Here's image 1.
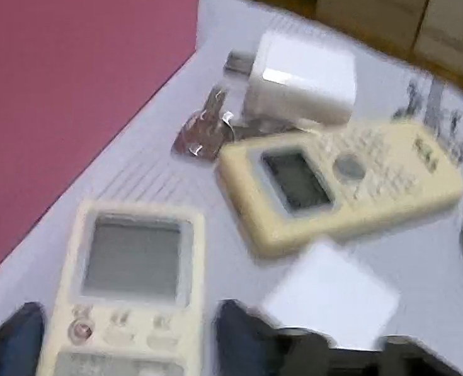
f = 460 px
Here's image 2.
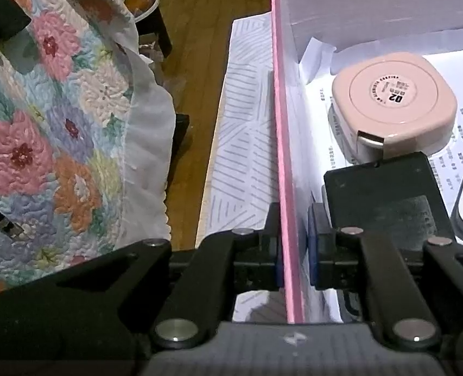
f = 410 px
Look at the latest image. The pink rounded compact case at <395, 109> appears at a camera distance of 0.216 meters.
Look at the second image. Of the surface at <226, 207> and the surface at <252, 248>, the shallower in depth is the surface at <252, 248>.
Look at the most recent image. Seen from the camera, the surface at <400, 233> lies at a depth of 0.188 meters.
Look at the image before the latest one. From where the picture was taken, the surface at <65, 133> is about 0.171 meters away.
